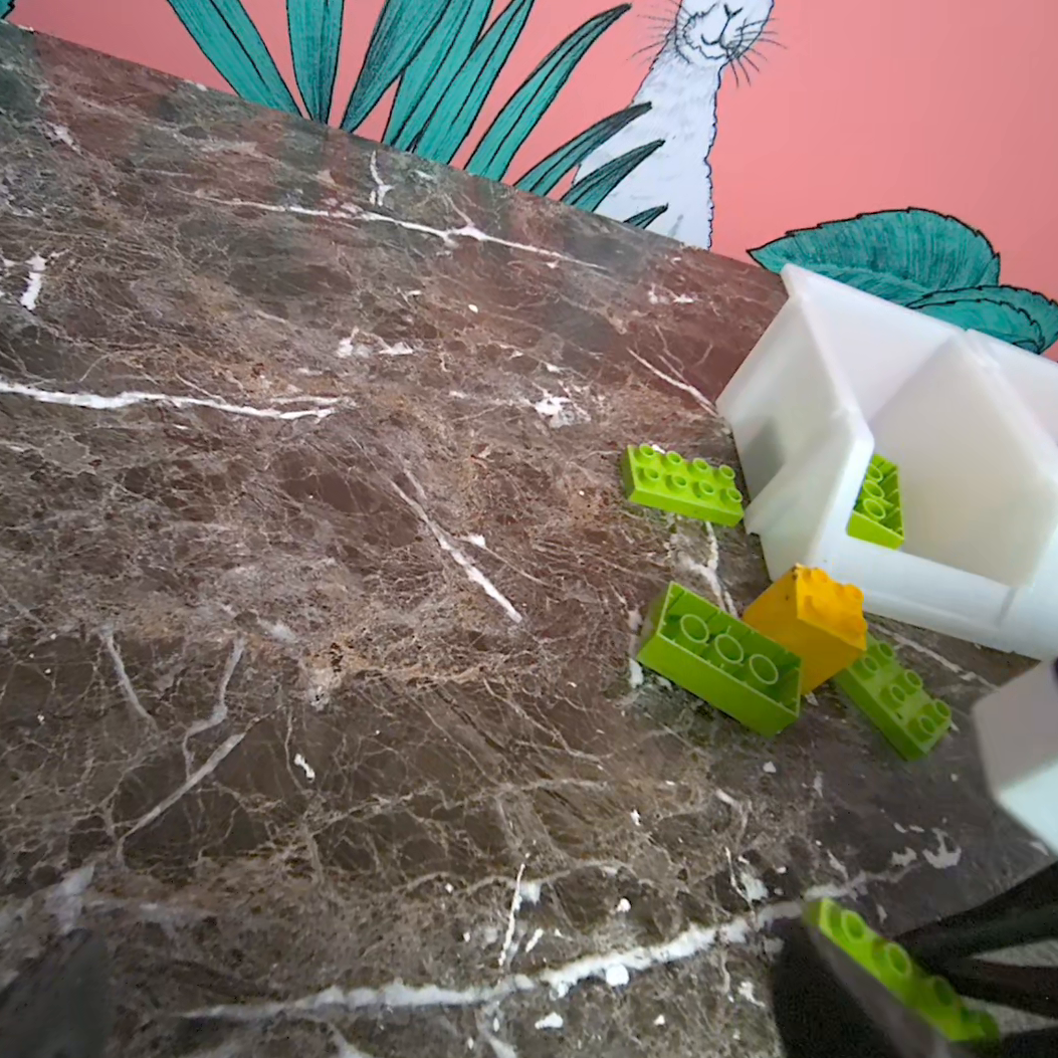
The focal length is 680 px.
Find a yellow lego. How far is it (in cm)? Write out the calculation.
Location: (806, 611)
Edge pixels: (783, 647), (856, 587)
Size in pixels = √((856 - 783)² + (647 - 587)²) = 94 px
Real size ≈ 4.1 cm
Depth = focal length · real size / size in pixels = 680 · 4.1 / 94 = 29.7 cm
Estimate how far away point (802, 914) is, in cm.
24.8
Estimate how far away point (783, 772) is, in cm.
28.2
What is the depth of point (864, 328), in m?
0.394
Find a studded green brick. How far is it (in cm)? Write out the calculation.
Location: (665, 481)
Edge pixels: (623, 469), (741, 500)
Size in pixels = √((741 - 623)² + (500 - 469)²) = 122 px
Real size ≈ 6.5 cm
Depth = focal length · real size / size in pixels = 680 · 6.5 / 122 = 36.2 cm
